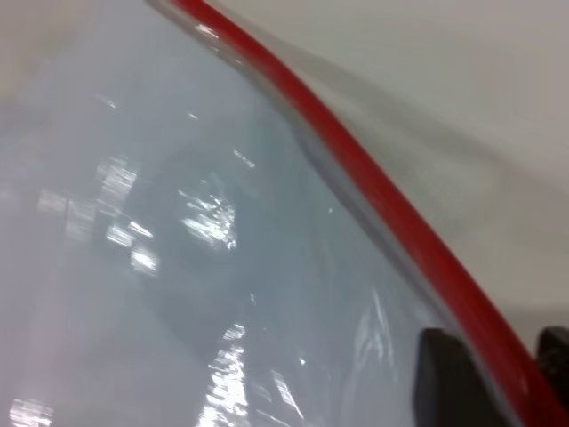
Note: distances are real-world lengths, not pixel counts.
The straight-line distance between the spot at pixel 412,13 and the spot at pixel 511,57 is 4.6 centimetres.
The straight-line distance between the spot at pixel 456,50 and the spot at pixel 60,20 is 20.4 centimetres.
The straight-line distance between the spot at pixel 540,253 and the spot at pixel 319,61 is 12.0 centimetres.
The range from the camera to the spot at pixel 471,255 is 20.1 centimetres.
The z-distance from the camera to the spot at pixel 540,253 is 19.5 centimetres.
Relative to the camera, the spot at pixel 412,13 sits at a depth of 23.3 centimetres.
